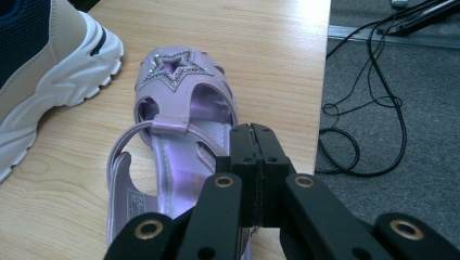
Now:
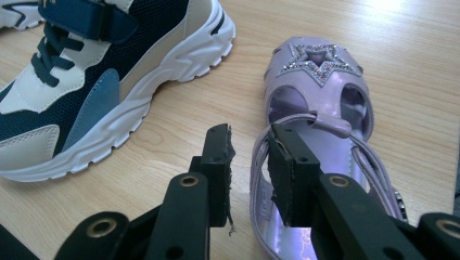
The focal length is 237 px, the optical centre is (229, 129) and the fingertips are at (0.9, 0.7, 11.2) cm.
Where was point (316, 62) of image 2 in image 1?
[171, 69]
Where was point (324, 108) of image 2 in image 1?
[174, 111]
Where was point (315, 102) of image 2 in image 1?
[166, 106]
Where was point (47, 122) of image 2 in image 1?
out of view
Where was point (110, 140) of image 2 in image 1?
out of view
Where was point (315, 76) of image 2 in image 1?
[168, 82]
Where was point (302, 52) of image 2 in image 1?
[158, 62]
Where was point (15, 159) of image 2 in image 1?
out of view
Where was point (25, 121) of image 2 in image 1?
out of view
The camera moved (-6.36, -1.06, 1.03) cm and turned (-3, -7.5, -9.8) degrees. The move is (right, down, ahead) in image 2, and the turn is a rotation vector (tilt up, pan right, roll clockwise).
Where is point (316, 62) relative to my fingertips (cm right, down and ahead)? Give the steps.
Same point in image 1: (171, 69)
Lens distortion: small
With the camera's turn undone = (171, 69) rotated by (3, 7.5, 9.8) degrees = (214, 51)
Parallax in x = 214 - 316 = -102 px
Pixels from centre = 214 - 229 = -15 px
Depth = (focal length · move right - pixels from centre · move ahead) / parallax = (237 · (-6.36) - (-15) · 1.03) / (-102) = (-1507.32 - (-15.45)) / (-102) = -1491.87 / (-102) = 14.6 cm
Right of the camera = (x - centre x) · depth / focal length = (316 - 229) · 14.6 / 237 = 5.4 cm
Down from the camera = (y - centre y) · depth / focal length = (62 - 129) · 14.6 / 237 = -4.1 cm
From the fingertips = (right, down, depth) - fingertips = (5.4, -4.1, 14.6) - (0.9, 0.7, 11.2) = (4.5, -4.8, 3.4) cm
Would closing now pinch that exact spot? no
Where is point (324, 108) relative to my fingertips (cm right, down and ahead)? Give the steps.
Same point in image 1: (174, 111)
Lens distortion: small
With the camera's turn undone = (174, 111) rotated by (3, 7.5, 9.8) degrees = (210, 93)
Parallax in x = 210 - 324 = -114 px
Pixels from centre = 210 - 229 = -19 px
Depth = (focal length · move right - pixels from centre · move ahead) / parallax = (237 · (-6.36) - (-19) · 1.03) / (-114) = (-1507.32 - (-19.57)) / (-114) = -1487.75 / (-114) = 13.1 cm
Right of the camera = (x - centre x) · depth / focal length = (324 - 229) · 13.1 / 237 = 5.3 cm
Down from the camera = (y - centre y) · depth / focal length = (108 - 129) · 13.1 / 237 = -1.2 cm
From the fingertips = (right, down, depth) - fingertips = (5.3, -1.2, 13.1) - (0.9, 0.7, 11.2) = (4.4, -1.9, 1.9) cm
Would closing now pinch that exact spot? no
